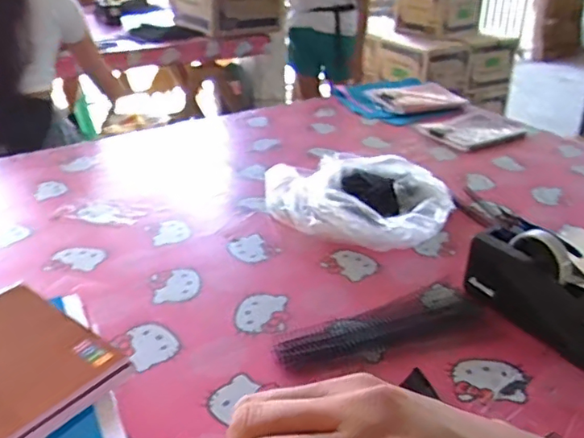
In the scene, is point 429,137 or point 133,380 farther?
point 429,137

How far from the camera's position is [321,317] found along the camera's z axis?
740 millimetres

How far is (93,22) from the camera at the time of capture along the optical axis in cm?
253.5

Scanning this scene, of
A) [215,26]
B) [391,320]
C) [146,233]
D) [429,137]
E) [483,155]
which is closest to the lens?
[391,320]

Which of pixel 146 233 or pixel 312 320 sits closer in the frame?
pixel 312 320

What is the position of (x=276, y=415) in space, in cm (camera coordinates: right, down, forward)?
(-0.5, 6.3, 18.1)

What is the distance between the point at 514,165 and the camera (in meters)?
1.212

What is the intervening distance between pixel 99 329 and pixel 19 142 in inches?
42.10

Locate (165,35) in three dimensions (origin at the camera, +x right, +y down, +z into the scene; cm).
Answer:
(-55.7, -81.2, 249.0)

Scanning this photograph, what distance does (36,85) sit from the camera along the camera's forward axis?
159.2cm

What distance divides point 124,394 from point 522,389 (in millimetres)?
442

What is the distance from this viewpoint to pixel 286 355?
2.162 feet

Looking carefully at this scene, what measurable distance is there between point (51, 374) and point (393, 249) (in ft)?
1.652

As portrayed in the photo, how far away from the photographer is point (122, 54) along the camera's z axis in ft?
6.953

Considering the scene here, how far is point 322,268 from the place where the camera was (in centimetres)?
83.8

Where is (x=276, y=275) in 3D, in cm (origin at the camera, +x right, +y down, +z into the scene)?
(-2.2, 8.3, 82.3)

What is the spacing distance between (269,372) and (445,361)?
209 millimetres

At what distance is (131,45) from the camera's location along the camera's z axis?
2.075 m

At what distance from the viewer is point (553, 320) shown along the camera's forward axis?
2.143 feet

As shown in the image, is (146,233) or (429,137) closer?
(146,233)

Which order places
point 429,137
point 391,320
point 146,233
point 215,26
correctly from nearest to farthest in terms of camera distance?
1. point 391,320
2. point 146,233
3. point 429,137
4. point 215,26

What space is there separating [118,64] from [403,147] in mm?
1316

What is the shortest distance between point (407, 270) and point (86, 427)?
0.494 meters
